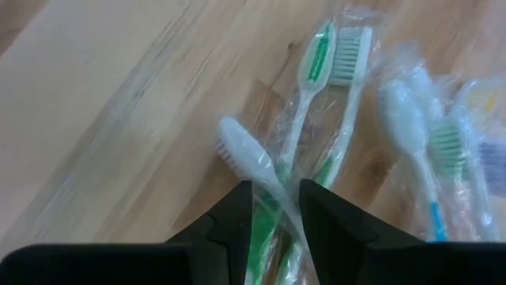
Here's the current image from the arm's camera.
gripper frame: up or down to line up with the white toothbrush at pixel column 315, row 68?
Up

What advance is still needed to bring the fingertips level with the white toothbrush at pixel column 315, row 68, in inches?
1.0 in

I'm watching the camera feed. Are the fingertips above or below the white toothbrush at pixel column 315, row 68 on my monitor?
Below

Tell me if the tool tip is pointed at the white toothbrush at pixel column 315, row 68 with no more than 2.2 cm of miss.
No

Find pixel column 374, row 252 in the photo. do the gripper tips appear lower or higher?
Higher

